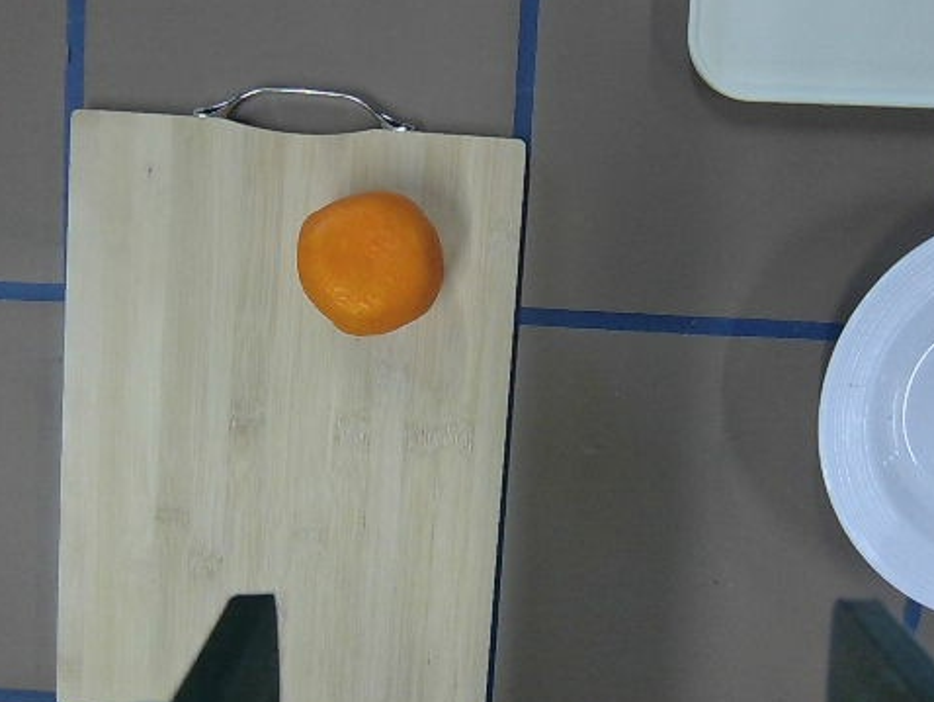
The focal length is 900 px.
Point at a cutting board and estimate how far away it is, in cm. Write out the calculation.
Position in the image: (256, 448)
Edge pixels: (62, 407), (505, 438)
Size in the image = √((505 − 62)² + (438 − 407)²) = 444 px
True size ≈ 24.4 cm
Distance = focal length × true size / size in the image = 900 × 24.4 / 444 = 49.5 cm
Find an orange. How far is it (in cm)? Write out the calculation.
Position in the image: (370, 247)
Edge pixels: (348, 196), (393, 330)
Size in the image = √((393 − 348)² + (330 − 196)²) = 141 px
True size ≈ 7.0 cm
Distance = focal length × true size / size in the image = 900 × 7.0 / 141 = 44.7 cm
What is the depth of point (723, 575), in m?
0.516
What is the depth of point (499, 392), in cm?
49.5
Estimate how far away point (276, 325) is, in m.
0.490
